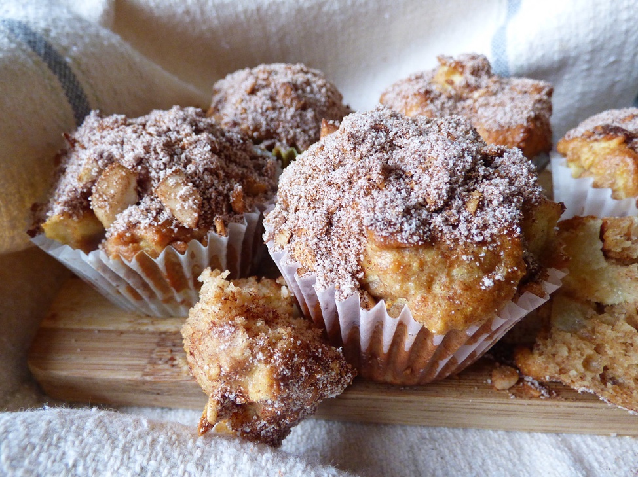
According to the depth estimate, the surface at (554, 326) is 0.18 m from the camera.
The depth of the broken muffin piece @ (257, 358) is 0.15 m.
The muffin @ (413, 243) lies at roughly 0.14 m from the camera.
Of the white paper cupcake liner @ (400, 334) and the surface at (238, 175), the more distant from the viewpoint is the surface at (238, 175).
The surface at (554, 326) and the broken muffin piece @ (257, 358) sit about 0.08 m from each other.
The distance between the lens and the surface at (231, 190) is 0.19 m.
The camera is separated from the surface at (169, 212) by 0.18 m.
